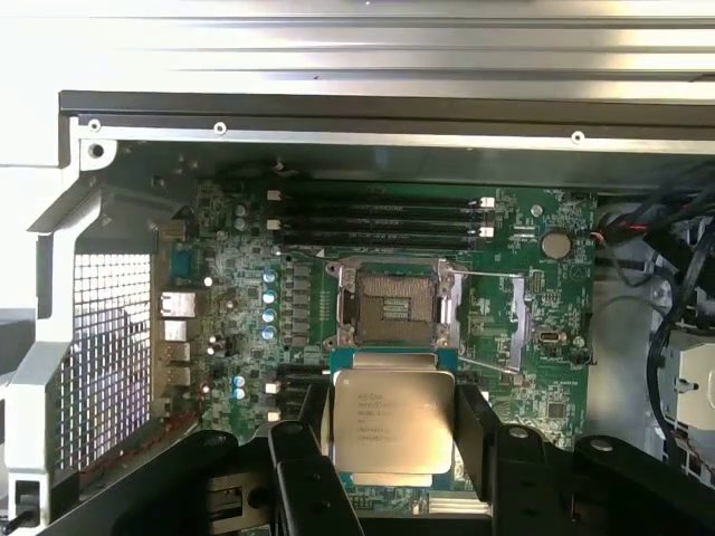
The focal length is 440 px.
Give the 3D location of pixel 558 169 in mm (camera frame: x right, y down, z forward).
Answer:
(116, -60, 251)

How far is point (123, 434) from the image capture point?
25.5cm

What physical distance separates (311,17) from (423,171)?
0.131 metres

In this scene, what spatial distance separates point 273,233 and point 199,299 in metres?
0.070

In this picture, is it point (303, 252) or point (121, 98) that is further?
point (303, 252)

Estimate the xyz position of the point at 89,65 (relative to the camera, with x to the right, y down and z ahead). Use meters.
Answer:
(-0.104, -0.082, 0.170)

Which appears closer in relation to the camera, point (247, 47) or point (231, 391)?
point (247, 47)

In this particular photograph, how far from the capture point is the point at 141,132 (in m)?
0.173

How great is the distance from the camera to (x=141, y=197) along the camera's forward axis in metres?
0.229

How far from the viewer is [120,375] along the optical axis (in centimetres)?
24.9

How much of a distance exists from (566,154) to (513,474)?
175 mm

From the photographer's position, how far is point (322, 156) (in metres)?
0.257

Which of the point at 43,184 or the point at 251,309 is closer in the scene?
the point at 43,184

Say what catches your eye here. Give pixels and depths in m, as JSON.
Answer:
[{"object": "cpu", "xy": [393, 422], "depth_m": 0.140}]

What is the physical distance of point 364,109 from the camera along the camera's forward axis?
0.169 meters

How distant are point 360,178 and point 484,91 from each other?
0.502 ft

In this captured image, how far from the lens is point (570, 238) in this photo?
0.320 m

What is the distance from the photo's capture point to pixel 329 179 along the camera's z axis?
0.321 metres
